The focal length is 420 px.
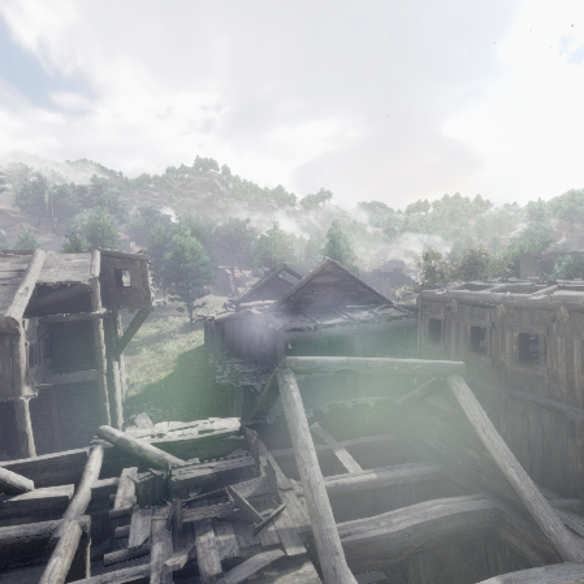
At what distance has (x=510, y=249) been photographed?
46382 millimetres

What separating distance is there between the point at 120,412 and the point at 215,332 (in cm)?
751

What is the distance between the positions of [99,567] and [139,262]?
46.1ft

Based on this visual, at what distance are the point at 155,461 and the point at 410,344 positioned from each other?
20802 mm

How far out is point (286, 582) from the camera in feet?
24.7

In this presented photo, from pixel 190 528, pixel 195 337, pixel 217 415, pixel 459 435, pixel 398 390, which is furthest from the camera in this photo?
pixel 195 337

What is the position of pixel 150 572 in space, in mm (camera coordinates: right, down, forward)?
(-2510, 5044, 7793)

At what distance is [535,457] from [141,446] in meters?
11.5

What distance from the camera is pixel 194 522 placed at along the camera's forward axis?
897cm

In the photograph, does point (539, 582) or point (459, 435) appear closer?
point (539, 582)

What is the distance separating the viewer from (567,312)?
10.5m

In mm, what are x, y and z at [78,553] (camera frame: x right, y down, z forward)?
(-5324, 6588, 11050)

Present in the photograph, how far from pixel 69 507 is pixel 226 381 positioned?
12.6m

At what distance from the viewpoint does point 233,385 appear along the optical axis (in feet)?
76.7

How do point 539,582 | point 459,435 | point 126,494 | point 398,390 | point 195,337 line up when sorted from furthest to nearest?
1. point 195,337
2. point 398,390
3. point 459,435
4. point 126,494
5. point 539,582

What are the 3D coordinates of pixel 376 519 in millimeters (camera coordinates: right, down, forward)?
(1866, 4947, 9066)

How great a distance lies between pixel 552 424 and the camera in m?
11.1

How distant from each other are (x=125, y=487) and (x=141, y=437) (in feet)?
12.8

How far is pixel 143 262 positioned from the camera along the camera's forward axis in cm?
2265

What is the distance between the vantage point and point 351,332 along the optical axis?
2344 cm

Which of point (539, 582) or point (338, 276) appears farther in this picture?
point (338, 276)

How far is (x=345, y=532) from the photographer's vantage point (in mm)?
8685
